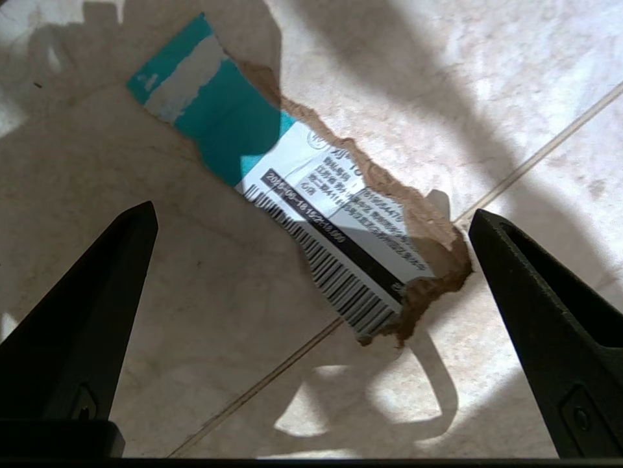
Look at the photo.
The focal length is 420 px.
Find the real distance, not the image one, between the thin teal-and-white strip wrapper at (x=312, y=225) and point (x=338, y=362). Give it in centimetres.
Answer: 5
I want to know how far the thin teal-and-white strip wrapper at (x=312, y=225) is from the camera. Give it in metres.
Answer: 0.13
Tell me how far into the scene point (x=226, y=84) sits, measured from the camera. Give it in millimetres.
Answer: 124
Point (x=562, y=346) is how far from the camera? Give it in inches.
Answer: 3
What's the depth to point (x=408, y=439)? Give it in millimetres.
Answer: 157
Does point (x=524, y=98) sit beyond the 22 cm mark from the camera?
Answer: No
